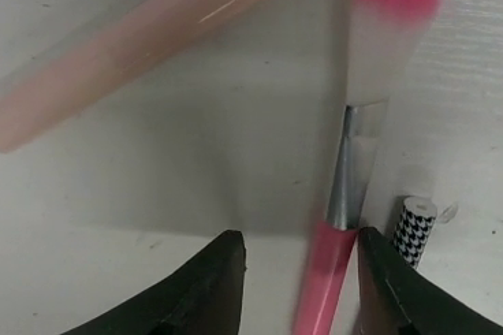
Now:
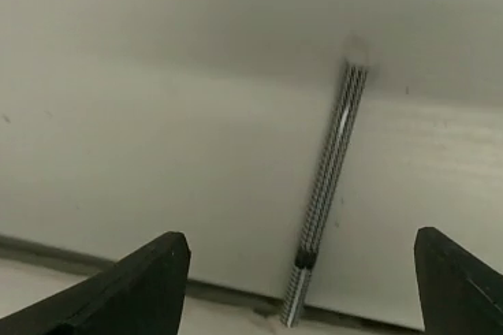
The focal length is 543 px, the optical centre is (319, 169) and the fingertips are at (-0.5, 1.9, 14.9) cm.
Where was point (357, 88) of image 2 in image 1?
[414, 237]
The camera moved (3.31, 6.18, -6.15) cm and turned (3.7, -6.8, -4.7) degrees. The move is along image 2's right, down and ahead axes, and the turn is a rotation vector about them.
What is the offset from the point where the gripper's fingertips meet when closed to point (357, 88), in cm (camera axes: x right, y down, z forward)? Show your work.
Same point in image 1: (414, 237)
Lens distortion: small
With the camera's turn undone = (414, 237) rotated by (-3.7, 6.8, 4.7) degrees = (476, 286)
Parallax in y = 286 − 88 = 198 px
Pixels from centre = 286 − 169 = 117 px
Depth = (focal length × move down − pixels from centre × move ahead) / parallax = (543 × 6.18 − 117 × (-6.15)) / 198 = (3355.74 − (-719.55)) / 198 = 4075.29 / 198 = 20.6 cm
Right of the camera = (x − centre x) × depth / focal length = (357 − 319) × 20.6 / 543 = 1.4 cm
Down from the camera = (y − centre y) × depth / focal length = (88 − 169) × 20.6 / 543 = -3.1 cm
Offset = (right, down, depth) − fingertips = (1.4, -3.1, 20.6) − (-0.5, 1.9, 14.9) = (1.9, -5.0, 5.7) cm
Between the fingers? no
